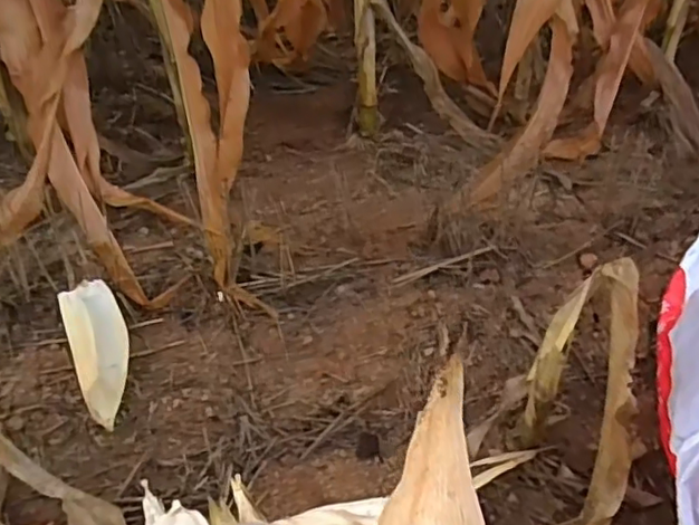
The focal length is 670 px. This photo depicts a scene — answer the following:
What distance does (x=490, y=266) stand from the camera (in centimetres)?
103.2

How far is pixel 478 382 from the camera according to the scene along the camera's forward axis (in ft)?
2.963

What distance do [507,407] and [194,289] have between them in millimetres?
486

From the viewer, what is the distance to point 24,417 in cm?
86.7

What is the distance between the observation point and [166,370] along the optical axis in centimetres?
92.1

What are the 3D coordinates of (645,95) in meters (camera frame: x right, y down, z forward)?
(0.572, -0.322, 1.289)

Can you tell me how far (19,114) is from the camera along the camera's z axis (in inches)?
44.09

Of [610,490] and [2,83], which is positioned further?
[2,83]

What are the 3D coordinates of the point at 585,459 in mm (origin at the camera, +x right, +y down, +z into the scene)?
(289, 241, 817)

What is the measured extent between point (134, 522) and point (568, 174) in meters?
0.913

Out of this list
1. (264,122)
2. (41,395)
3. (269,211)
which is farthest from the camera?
(264,122)

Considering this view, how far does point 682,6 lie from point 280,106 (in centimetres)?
76.5

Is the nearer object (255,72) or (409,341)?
(409,341)

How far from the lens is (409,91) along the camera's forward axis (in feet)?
4.627

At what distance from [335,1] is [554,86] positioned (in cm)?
74.7

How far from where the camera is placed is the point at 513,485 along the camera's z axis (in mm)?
788

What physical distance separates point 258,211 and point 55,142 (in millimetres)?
337

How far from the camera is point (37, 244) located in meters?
1.012

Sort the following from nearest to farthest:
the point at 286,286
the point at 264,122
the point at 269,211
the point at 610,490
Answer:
the point at 610,490 < the point at 286,286 < the point at 269,211 < the point at 264,122

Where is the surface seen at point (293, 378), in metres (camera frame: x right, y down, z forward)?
(-0.076, 0.156, 0.902)

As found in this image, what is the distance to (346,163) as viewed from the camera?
1.239 meters

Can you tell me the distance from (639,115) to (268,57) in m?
0.773

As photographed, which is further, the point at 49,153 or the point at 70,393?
the point at 49,153
